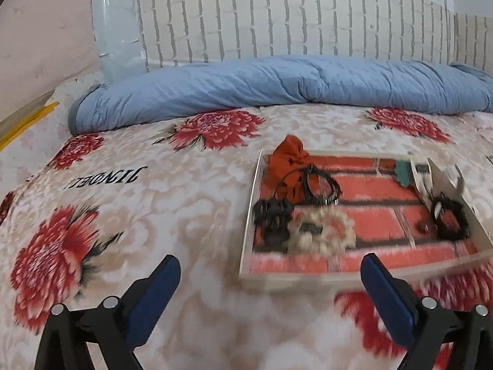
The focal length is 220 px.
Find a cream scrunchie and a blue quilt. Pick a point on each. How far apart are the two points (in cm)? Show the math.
Cream scrunchie: pixel (325, 244), depth ≈ 21.5 cm
Blue quilt: pixel (165, 94), depth ≈ 61.5 cm
Offset in the image plane ≈ 55.3 cm
Depth offset = 61.5 - 21.5 = 40.0 cm
Straight-line distance = sqrt(offset in the image plane^2 + depth offset^2) = sqrt(55.3^2 + 40.0^2) = 68.3 cm
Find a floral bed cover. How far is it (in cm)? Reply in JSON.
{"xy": [234, 358], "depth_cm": 15.3}
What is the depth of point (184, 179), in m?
0.37
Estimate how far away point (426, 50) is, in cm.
84.0
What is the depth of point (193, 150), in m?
0.45
